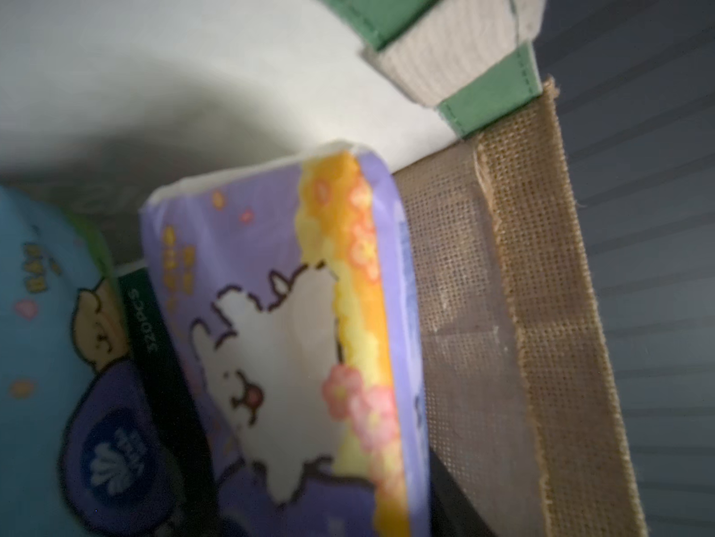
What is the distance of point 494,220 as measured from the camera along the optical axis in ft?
0.431

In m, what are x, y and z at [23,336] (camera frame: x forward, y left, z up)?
(0.059, 0.072, -0.014)

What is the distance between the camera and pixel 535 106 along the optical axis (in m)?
0.119

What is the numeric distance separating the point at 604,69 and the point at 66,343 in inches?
20.21

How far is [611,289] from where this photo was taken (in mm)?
425

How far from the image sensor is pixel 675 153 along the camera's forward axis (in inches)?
14.36

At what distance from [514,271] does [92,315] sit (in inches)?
5.85

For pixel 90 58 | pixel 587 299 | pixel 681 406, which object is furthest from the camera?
pixel 681 406

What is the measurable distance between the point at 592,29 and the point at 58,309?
1.693 ft

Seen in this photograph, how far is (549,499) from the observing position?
13.1 cm

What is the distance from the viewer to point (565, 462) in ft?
0.424

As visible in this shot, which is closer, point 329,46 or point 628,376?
point 329,46

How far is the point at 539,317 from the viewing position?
0.432ft

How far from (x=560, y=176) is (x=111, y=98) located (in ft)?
0.463

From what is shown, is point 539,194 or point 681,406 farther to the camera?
point 681,406

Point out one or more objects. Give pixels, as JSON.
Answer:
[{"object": "purple pack", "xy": [272, 325]}, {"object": "dark green pack", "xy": [142, 325]}]

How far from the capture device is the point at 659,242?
1.285ft

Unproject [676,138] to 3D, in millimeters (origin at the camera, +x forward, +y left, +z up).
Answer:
(361, -345, 133)
